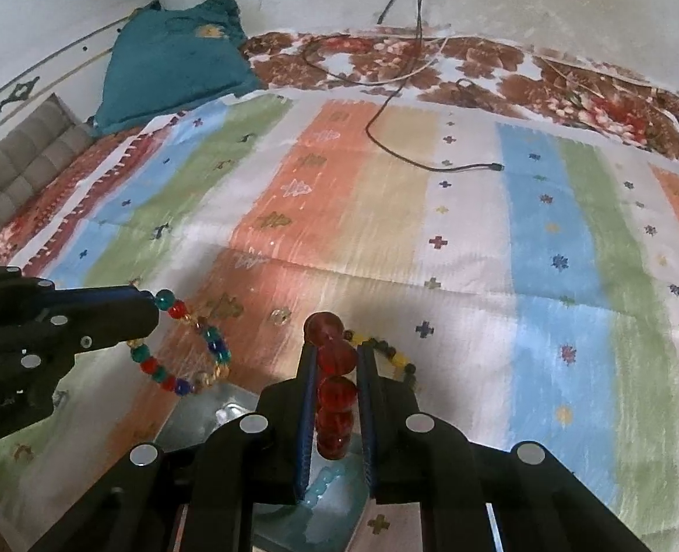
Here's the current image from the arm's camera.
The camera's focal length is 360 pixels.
Operator: i need the depth for the point at (413, 355)
Robot: Around 29.7 cm.
Operator: How far from the camera would you say the point at (450, 365) is?
Robot: The camera is 28.6 cm from the point at (450, 365).
Operator: Give me the direct distance from the point at (69, 429) to the point at (327, 414).
Robot: Close to 29.9 cm.
Operator: The point at (599, 348): more than 50 cm from the lens or not? Write 1 for yes and 0 for no.
Robot: 0
Operator: Going by depth from the camera, is the point at (120, 139) the nearer one relative to the point at (629, 221)? Write 1 for yes and 0 for no.
Robot: 0
